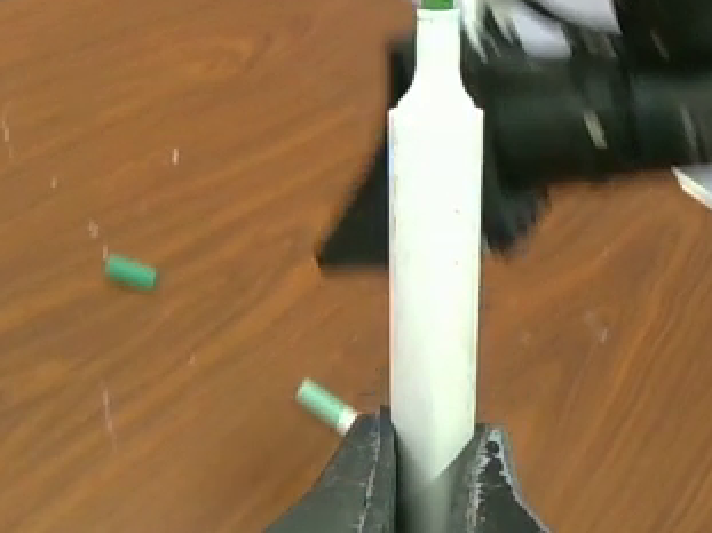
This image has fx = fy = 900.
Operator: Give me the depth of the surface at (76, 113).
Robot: 67.4 centimeters
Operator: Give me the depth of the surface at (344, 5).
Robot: 86.0 centimeters
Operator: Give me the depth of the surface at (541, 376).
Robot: 59.5 centimeters
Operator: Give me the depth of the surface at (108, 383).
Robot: 52.4 centimeters
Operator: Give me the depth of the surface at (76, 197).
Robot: 61.6 centimeters
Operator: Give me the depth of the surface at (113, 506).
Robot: 47.3 centimeters
